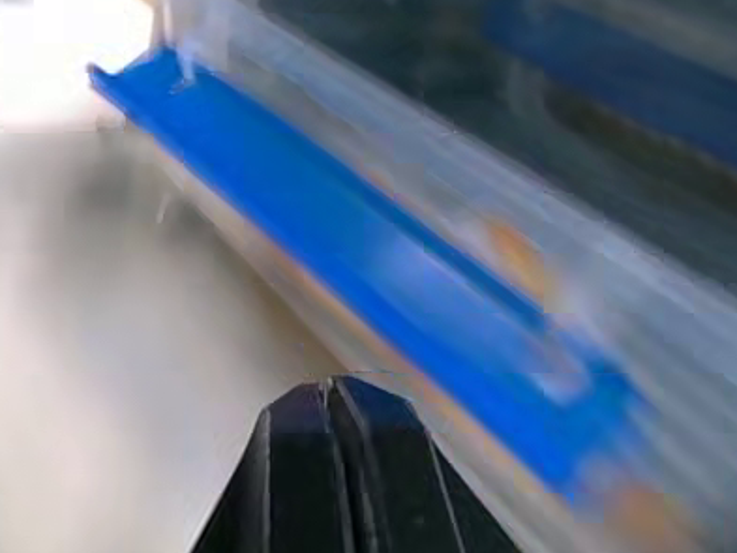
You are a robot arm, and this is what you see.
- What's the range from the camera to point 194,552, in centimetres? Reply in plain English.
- Point 194,552 appears at a camera distance of 6.2 centimetres.
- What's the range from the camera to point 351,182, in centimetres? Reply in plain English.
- Point 351,182 appears at a camera distance of 19.9 centimetres.
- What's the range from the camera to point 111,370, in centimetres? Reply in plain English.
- Point 111,370 appears at a camera distance of 21.1 centimetres.
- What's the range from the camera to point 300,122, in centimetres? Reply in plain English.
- Point 300,122 appears at a camera distance of 21.7 centimetres.
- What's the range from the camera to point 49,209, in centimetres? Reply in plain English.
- Point 49,209 appears at a camera distance of 27.3 centimetres.
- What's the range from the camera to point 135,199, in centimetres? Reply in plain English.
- Point 135,199 appears at a camera distance of 29.3 centimetres.
